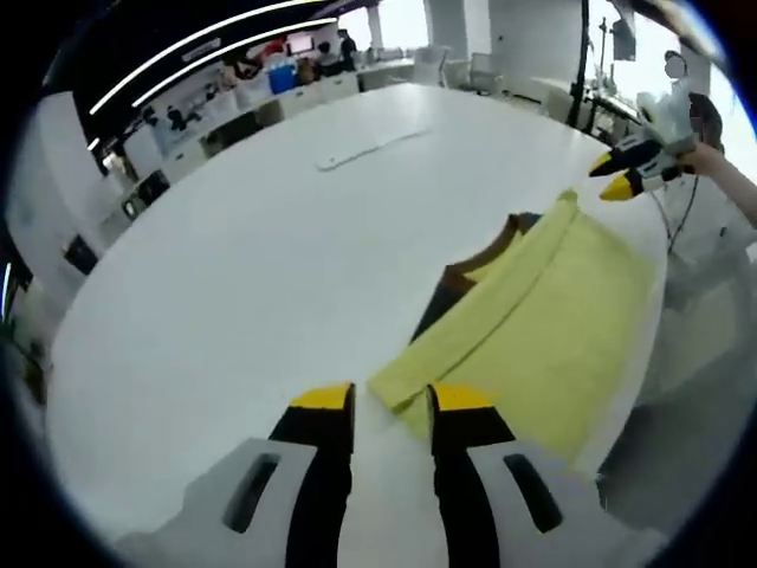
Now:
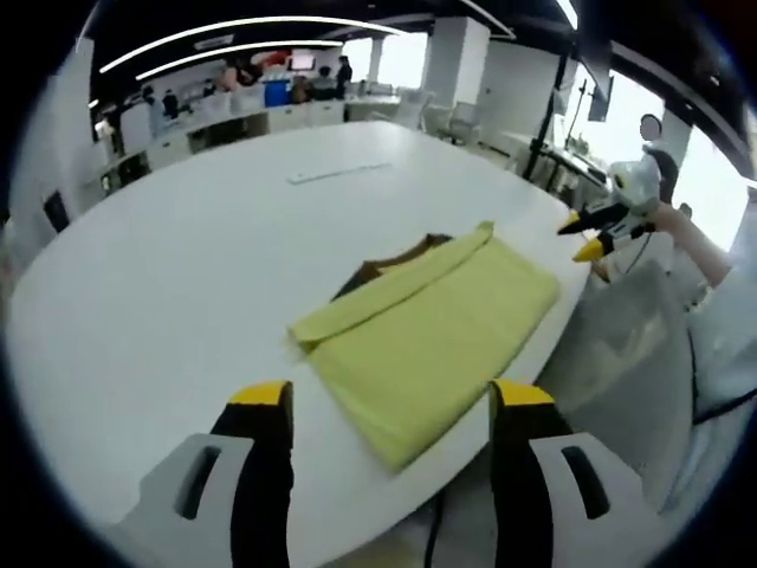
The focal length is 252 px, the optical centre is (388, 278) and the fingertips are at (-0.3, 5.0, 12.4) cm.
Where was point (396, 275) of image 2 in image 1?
[494, 281]
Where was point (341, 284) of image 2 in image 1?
[425, 305]
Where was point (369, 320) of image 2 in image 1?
[472, 353]
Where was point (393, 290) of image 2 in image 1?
[496, 303]
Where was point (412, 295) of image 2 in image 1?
[515, 307]
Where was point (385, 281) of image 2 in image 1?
[483, 291]
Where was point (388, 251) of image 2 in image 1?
[463, 244]
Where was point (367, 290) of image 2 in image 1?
[465, 309]
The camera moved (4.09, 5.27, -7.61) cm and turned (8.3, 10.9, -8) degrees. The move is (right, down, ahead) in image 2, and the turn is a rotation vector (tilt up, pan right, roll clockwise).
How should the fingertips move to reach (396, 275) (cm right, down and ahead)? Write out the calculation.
Same point in image 1: (494, 281)
Lens distortion: small
With the camera's turn undone = (494, 281) rotated by (-8.3, -10.9, 8) degrees = (439, 328)
Parallax in y = 328 - 275 = 53 px
Pixels from centre = 328 - 278 = 50 px
Depth = (focal length · move down - pixels from centre · move ahead) / parallax = (252 · 5.27 - 50 · (-7.61)) / 53 = (1328.04 - (-380.5)) / 53 = 1708.54 / 53 = 32.2 cm
Right of the camera = (x - centre x) · depth / focal length = (396 - 388) · 32.2 / 252 = 1.0 cm
Down from the camera = (y - centre y) · depth / focal length = (275 - 278) · 32.2 / 252 = -0.4 cm
Offset = (right, down, depth) - fingertips = (1.0, -0.4, 32.2) - (-0.3, 5.0, 12.4) = (1.3, -5.4, 19.8) cm
Between the fingers? no
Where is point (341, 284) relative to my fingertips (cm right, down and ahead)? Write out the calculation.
Same point in image 1: (425, 305)
Lens distortion: small
With the camera's turn undone = (425, 305) rotated by (-8.3, -10.9, 8) degrees = (370, 344)
Parallax in y = 344 - 284 = 60 px
Pixels from centre = 344 - 278 = 66 px
Depth = (focal length · move down - pixels from centre · move ahead) / parallax = (252 · 5.27 - 66 · (-7.61)) / 60 = (1328.04 - (-502.26)) / 60 = 1830.3 / 60 = 30.5 cm
Right of the camera = (x - centre x) · depth / focal length = (341 - 388) · 30.5 / 252 = -5.7 cm
Down from the camera = (y - centre y) · depth / focal length = (284 - 278) · 30.5 / 252 = 0.7 cm
Offset = (right, down, depth) - fingertips = (-5.7, 0.7, 30.5) - (-0.3, 5.0, 12.4) = (-5.4, -4.3, 18.1) cm
Between the fingers? no
